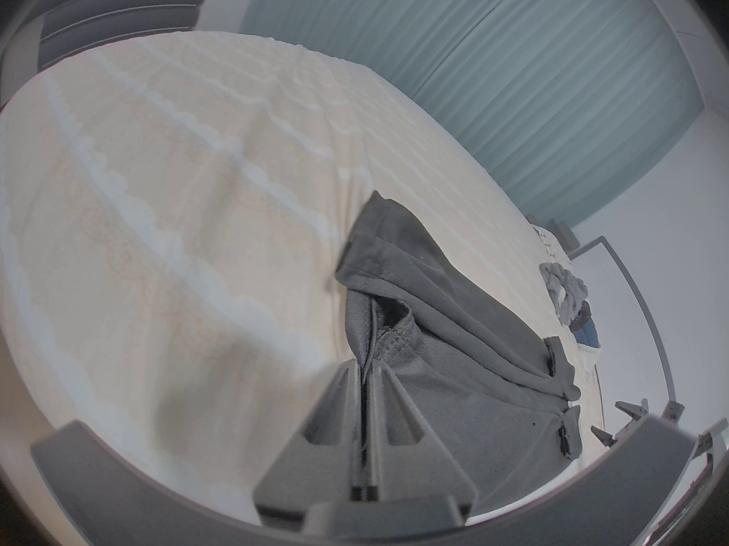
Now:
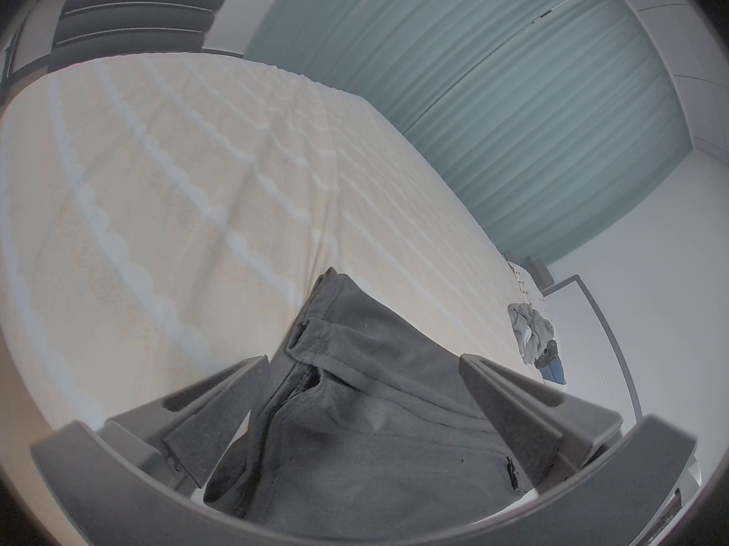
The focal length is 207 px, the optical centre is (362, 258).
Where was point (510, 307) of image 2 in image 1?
[542, 266]
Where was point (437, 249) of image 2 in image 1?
[467, 201]
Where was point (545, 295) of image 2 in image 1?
[572, 258]
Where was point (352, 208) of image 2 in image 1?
[376, 153]
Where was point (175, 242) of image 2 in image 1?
[182, 173]
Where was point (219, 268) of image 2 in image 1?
[234, 198]
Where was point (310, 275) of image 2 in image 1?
[345, 208]
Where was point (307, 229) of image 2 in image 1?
[333, 166]
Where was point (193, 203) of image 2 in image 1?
[202, 139]
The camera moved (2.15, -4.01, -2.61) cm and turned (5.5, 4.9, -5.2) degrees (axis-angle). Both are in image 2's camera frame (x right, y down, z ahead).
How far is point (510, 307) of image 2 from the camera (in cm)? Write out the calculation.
Same point in image 1: (542, 266)
Lens distortion: too large to triangulate
Depth by eye ≈ 65.2 cm
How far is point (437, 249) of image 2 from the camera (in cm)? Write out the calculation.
Same point in image 1: (467, 201)
Lens distortion: too large to triangulate
Depth by eye ≈ 43.8 cm
